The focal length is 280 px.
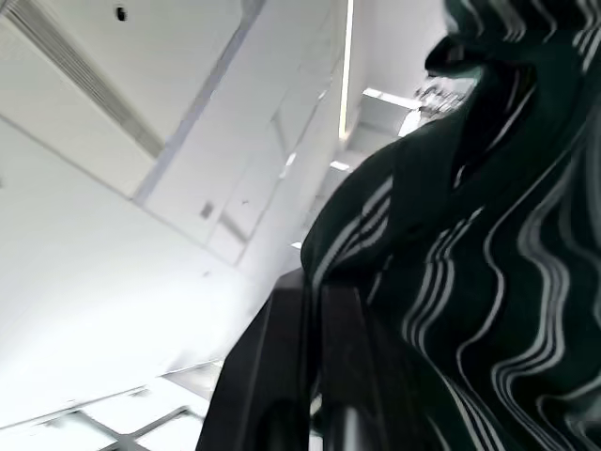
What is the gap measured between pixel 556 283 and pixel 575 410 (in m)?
0.050

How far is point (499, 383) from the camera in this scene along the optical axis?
109 millimetres

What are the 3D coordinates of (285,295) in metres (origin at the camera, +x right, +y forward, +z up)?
(-0.006, 0.076, -0.013)

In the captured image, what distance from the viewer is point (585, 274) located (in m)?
0.106

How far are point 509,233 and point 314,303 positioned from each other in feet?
0.267

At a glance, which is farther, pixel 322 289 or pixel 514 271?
pixel 514 271

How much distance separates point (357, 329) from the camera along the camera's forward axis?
0.216 ft

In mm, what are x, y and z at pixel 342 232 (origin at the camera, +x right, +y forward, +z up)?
(11, 90, 4)

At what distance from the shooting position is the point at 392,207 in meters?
0.088

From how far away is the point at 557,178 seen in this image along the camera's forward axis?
10.0 centimetres

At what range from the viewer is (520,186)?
0.326ft

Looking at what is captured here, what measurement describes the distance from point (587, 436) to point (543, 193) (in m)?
0.103

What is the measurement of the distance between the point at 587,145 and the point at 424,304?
86 mm

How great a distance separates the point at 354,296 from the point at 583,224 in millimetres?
94

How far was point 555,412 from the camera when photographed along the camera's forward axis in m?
0.109

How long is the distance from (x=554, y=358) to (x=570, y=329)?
0.041ft

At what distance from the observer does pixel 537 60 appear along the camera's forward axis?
0.104m

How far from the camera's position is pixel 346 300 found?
0.242 ft

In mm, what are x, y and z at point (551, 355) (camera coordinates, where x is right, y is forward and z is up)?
(92, 107, -41)

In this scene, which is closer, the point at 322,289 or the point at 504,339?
the point at 322,289
